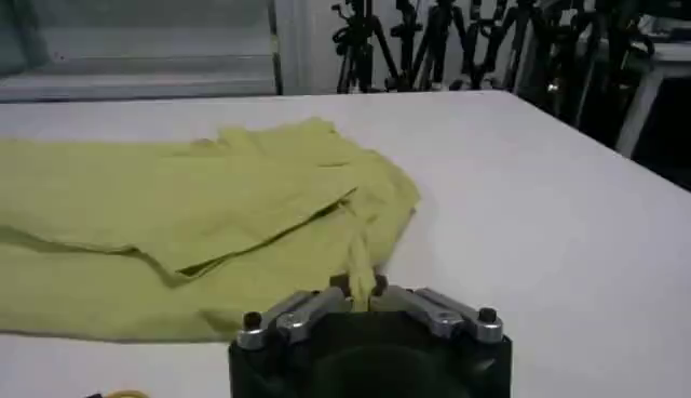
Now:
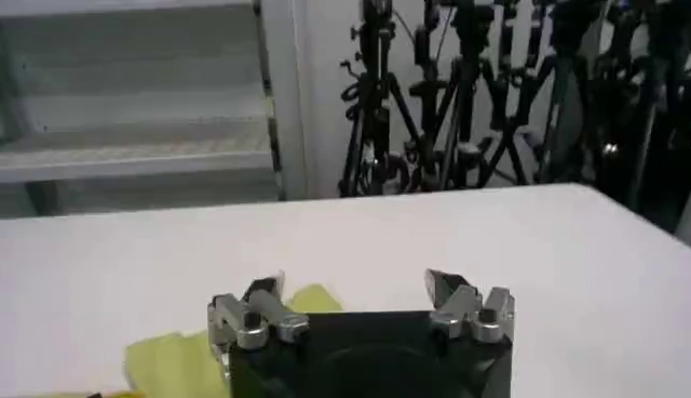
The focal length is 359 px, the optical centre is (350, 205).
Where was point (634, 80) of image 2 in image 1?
[582, 36]
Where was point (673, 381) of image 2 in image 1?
[503, 156]
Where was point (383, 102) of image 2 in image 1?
[368, 39]
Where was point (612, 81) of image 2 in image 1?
[560, 29]
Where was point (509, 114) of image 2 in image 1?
[477, 61]
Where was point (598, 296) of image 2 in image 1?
[484, 133]
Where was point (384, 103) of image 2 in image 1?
[369, 40]
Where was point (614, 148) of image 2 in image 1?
[556, 87]
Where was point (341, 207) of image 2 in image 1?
[331, 100]
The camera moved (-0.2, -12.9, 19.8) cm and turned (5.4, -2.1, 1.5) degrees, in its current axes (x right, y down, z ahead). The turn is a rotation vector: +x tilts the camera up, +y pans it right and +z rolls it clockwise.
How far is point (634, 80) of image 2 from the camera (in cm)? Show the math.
Same point in image 1: (582, 36)
Lens distortion: small
With the camera's turn undone = (582, 36) rotated by (-5.4, 2.1, -1.5) degrees = (587, 66)
Parallax in x = 587 - 634 = -47 px
Pixels from centre = 587 - 350 = 237 px
Depth = (focal length * move right - pixels from centre * move ahead) / parallax = (359 * (-0.2) - 237 * 19.8) / (-47) = (-71.8 - 4692.6) / (-47) = -4764.4 / (-47) = 101.4 cm
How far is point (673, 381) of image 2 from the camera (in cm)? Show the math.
Same point in image 1: (503, 156)
Lens distortion: small
With the camera's turn undone = (503, 156) rotated by (-5.4, 2.1, -1.5) degrees = (516, 185)
Parallax in y = 185 - 381 = -196 px
Pixels from centre = 185 - 205 = -20 px
Depth = (focal length * move down - pixels from centre * move ahead) / parallax = (359 * (-12.9) - (-20) * 19.8) / (-196) = (-4631.1 - (-396)) / (-196) = -4235.1 / (-196) = 21.6 cm
